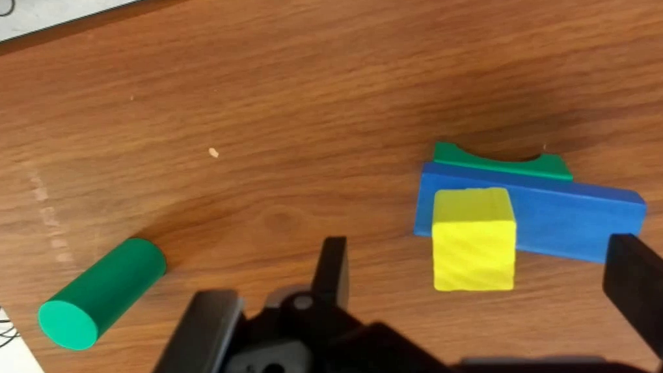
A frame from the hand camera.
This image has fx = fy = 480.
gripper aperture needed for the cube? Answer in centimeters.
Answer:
2.8 centimetres
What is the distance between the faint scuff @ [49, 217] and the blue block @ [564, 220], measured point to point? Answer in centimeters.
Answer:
28.1 centimetres
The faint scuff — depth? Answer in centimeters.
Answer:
27.6 centimetres
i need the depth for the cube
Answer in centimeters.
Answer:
16.3 centimetres
